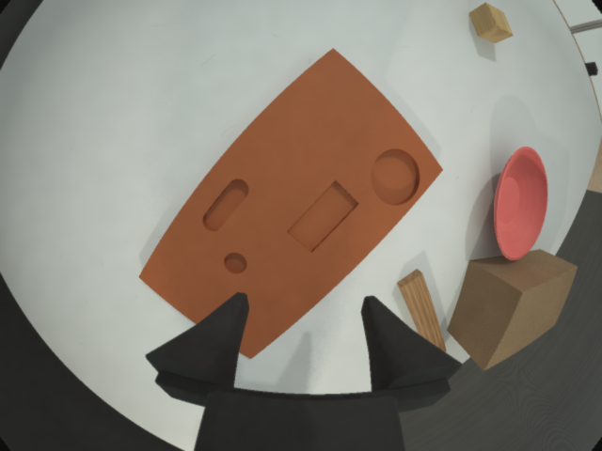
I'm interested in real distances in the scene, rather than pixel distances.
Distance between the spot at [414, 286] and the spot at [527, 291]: 10 centimeters
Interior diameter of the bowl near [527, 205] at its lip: 10 centimeters
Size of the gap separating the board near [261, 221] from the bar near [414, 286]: 4 centimeters
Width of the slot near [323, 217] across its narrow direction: 2 centimeters
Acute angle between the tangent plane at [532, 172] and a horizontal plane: 42°
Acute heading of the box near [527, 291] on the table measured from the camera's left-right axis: 1°
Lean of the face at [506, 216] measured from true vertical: 89°
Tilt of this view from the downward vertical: 15°
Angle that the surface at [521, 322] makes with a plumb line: 90°
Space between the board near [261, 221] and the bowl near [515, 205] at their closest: 5 centimeters
